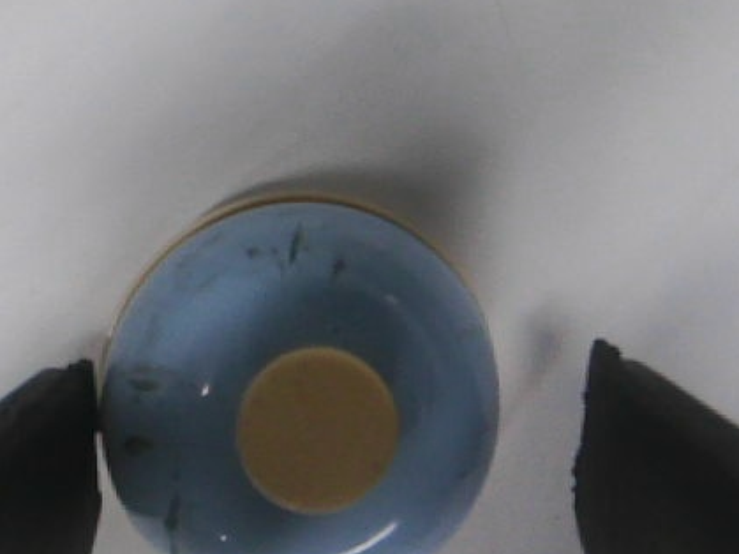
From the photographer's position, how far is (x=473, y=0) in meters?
0.156

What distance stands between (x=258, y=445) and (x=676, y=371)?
0.085 m

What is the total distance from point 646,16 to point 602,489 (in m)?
0.091

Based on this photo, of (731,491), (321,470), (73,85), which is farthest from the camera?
(73,85)

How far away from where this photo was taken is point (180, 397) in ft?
0.380

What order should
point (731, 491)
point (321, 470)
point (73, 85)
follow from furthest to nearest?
point (73, 85) → point (321, 470) → point (731, 491)

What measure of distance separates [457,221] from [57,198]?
0.071 m

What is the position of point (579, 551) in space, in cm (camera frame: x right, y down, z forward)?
(3.7, 4.8, 15.9)

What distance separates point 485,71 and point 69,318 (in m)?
0.086

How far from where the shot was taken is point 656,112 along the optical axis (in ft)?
0.523

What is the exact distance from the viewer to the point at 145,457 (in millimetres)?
117

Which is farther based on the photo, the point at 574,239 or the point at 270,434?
the point at 574,239

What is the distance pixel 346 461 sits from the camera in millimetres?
110

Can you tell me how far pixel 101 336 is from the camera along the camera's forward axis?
150 millimetres

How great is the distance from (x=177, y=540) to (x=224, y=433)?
1.7cm

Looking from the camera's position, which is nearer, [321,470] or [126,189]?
[321,470]

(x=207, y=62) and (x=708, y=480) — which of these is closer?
(x=708, y=480)

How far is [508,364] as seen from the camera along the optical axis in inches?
6.18

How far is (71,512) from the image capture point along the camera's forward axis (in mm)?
108

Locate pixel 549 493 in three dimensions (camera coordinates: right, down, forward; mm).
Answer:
(32, 38, 158)

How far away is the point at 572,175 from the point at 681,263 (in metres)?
0.025

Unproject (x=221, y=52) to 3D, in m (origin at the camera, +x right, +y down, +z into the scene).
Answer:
(-0.026, -0.040, 0.151)

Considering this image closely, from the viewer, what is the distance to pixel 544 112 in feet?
0.516
